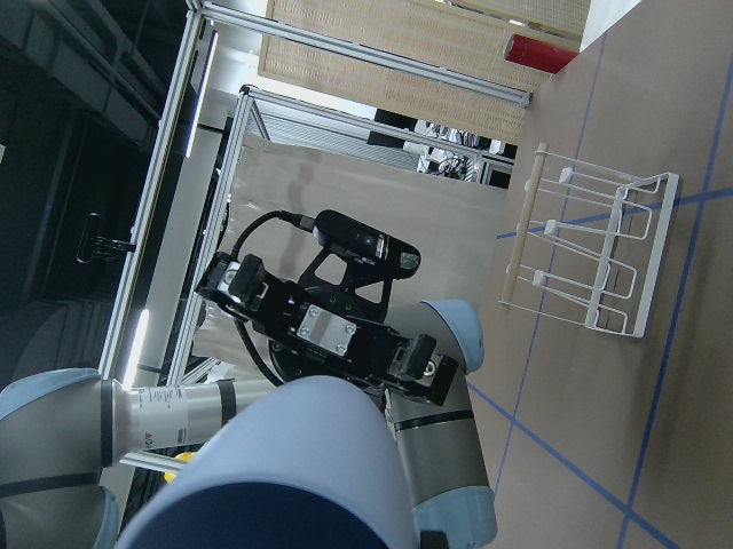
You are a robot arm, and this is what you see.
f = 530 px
Estimate depth: the spot at pixel (265, 445).
A) 13.1cm
B) 27.1cm
-> A
Estimate depth: the spot at pixel (643, 112).
A) 123.2cm
B) 181.5cm
C) 83.7cm
D) 56.8cm
-> C
Estimate depth: the spot at pixel (621, 208).
A) 169.3cm
B) 82.5cm
-> B
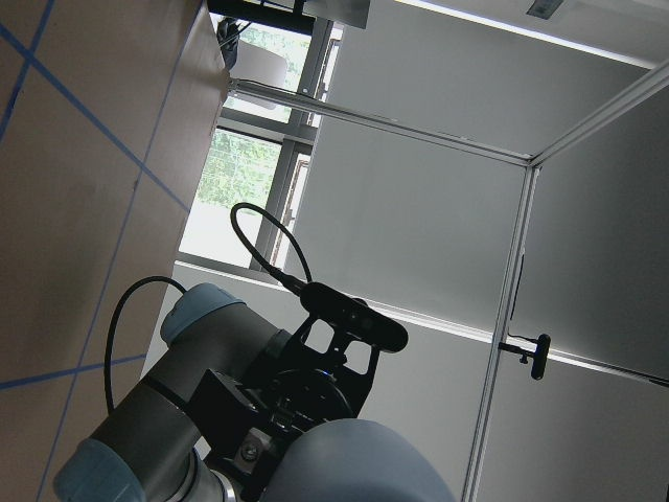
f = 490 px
Estimate depth: the spot at pixel (452, 328).
A) 460.6cm
B) 1453.6cm
C) 818.3cm
D) 259.3cm
-> D
Estimate depth: the spot at pixel (404, 281).
A) 442.6cm
B) 155.2cm
C) 747.5cm
D) 262.1cm
-> D
Estimate depth: the spot at pixel (129, 256).
A) 271.4cm
B) 99.6cm
C) 164.4cm
-> B
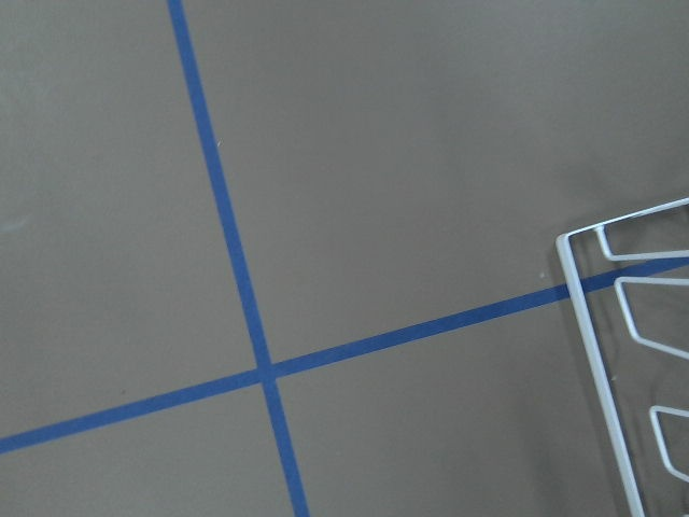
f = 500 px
Estimate depth: the spot at pixel (8, 415).
A) 71.1cm
B) 35.1cm
-> B
Estimate depth: the spot at pixel (287, 190).
A) 35.7cm
B) 19.1cm
-> A
Estimate depth: the spot at pixel (617, 102).
A) 100.0cm
B) 60.1cm
C) 36.1cm
-> C
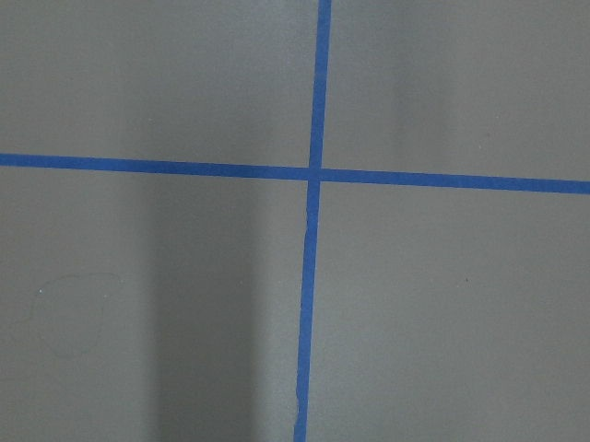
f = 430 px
Estimate depth: the spot at pixel (562, 92).
A) 33.1cm
B) 70.6cm
-> A
Estimate depth: the spot at pixel (355, 394).
A) 118.6cm
B) 64.6cm
C) 217.9cm
D) 35.2cm
-> D
Estimate depth: the spot at pixel (267, 145).
A) 8.2cm
B) 16.8cm
C) 4.0cm
D) 34.1cm
-> D
